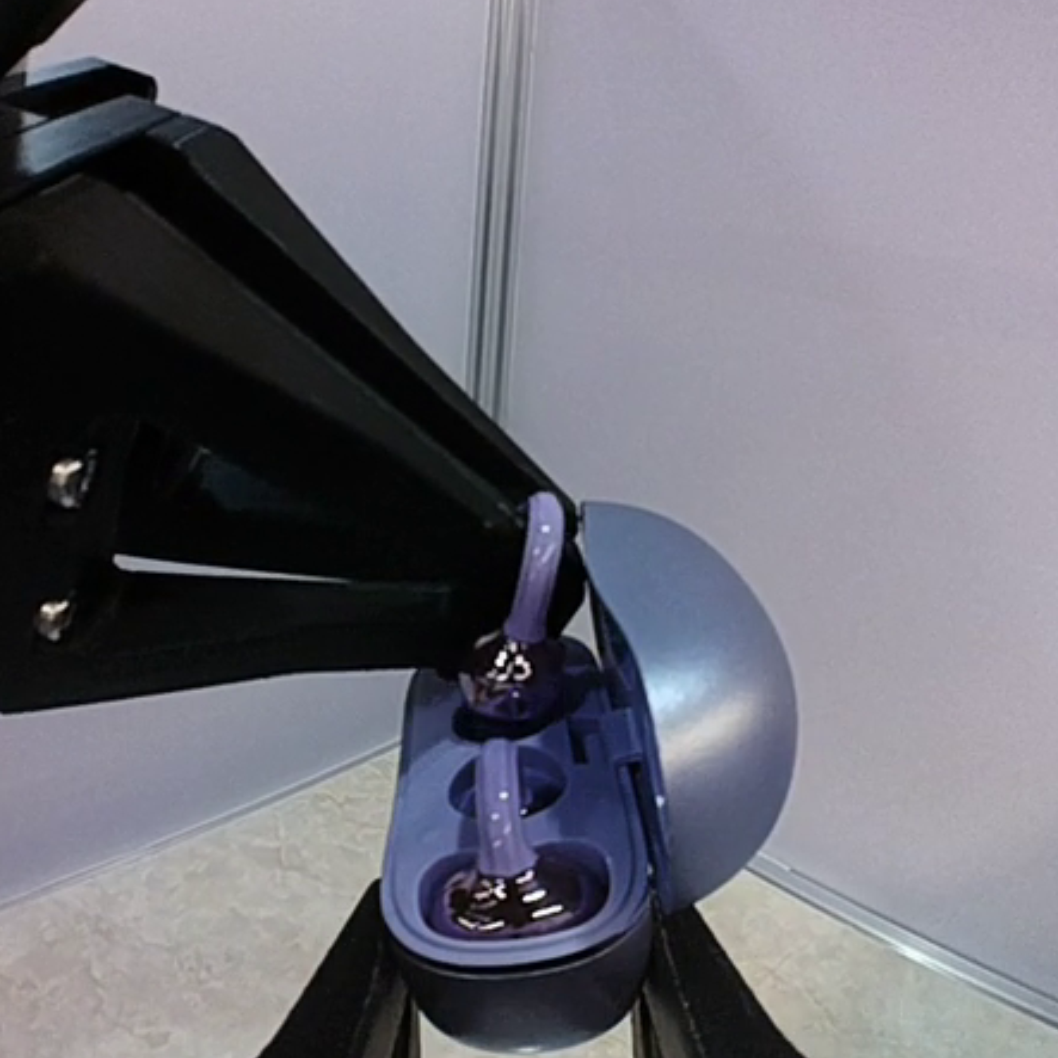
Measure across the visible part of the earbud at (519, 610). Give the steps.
True span: about 2.7 cm
Edges: (507, 719), (533, 499)
Span in pixels = sqrt((533 - 507)^2 + (719 - 499)^2) = 222 px
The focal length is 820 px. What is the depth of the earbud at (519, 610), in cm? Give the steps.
Depth = focal length * true span / span in pixels = 820 * 2.7 / 222 = 10.0 cm
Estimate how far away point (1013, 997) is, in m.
0.480
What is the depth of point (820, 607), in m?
0.598
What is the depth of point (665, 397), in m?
0.668
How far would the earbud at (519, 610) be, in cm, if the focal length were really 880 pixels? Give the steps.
Depth = focal length * true span / span in pixels = 880 * 2.7 / 222 = 10.7 cm
